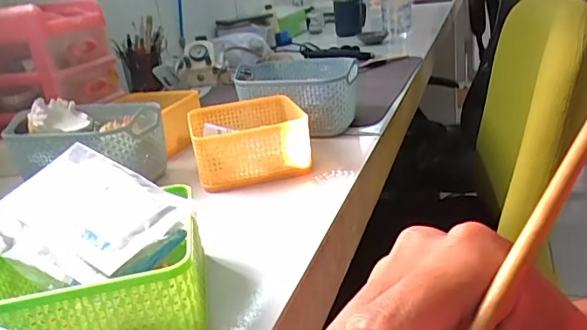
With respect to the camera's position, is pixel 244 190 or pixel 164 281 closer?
pixel 164 281

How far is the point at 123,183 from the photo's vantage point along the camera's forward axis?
1.224ft

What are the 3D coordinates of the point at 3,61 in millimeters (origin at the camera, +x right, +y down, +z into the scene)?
(-399, -142, 669)

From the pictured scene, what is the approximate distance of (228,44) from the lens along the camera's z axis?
113.9cm

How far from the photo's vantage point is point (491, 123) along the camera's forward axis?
3.463 ft

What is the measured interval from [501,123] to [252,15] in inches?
30.25

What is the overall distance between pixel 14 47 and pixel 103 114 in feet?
0.562

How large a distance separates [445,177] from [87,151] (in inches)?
45.36

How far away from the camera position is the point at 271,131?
52.0cm

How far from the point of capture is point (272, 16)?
143.3 cm

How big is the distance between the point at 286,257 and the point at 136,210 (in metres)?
0.264

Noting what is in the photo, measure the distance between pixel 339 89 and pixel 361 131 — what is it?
0.289ft

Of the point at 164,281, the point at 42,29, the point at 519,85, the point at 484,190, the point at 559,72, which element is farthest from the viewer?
the point at 484,190

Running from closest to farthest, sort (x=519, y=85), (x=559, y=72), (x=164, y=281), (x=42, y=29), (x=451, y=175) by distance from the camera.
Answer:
(x=164, y=281), (x=559, y=72), (x=42, y=29), (x=519, y=85), (x=451, y=175)

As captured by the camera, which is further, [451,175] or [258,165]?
[451,175]

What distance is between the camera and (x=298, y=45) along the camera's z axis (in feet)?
4.213

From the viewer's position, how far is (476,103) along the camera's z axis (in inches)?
50.06

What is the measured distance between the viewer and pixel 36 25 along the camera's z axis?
2.031 ft

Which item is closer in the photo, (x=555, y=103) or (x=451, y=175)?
(x=555, y=103)

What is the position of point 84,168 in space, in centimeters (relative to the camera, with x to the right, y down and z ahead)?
(-16.6, 0.2, 38.7)

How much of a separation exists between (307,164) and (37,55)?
1.275 feet

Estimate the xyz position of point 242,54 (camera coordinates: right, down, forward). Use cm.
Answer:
(-12.3, -26.5, 116.7)

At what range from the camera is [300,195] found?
542 mm
